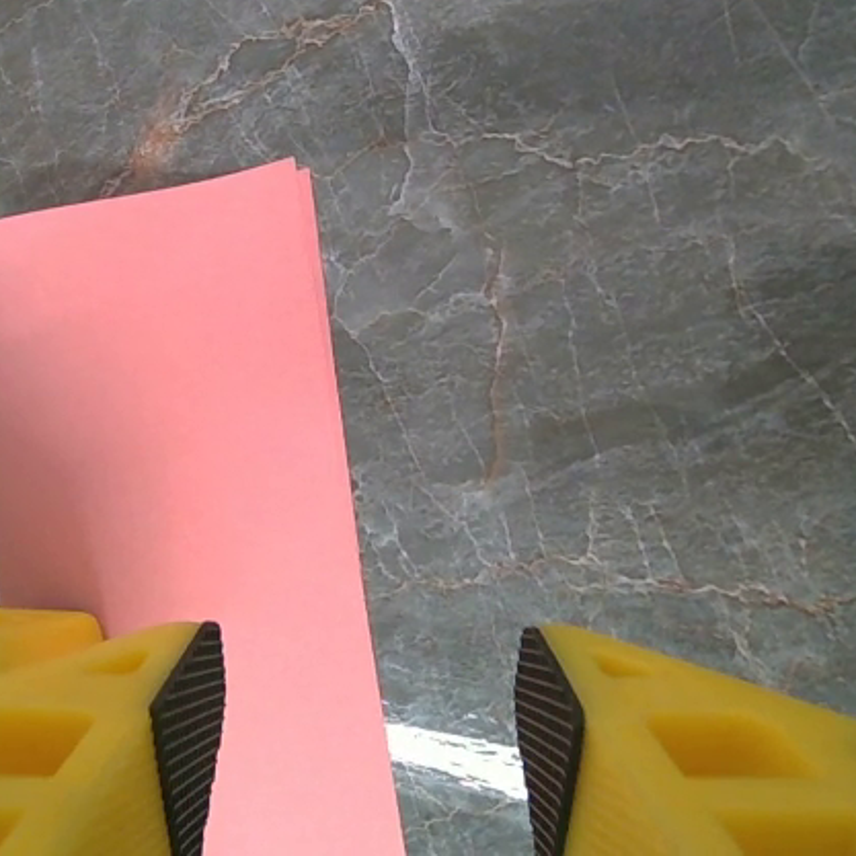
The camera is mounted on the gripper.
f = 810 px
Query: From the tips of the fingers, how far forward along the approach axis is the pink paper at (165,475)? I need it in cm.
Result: Close to 7.8 cm.
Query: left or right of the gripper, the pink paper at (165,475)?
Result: From what I can see, left.
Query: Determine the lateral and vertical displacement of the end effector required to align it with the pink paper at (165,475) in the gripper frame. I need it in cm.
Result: Shift 4.5 cm left and 2.8 cm down.
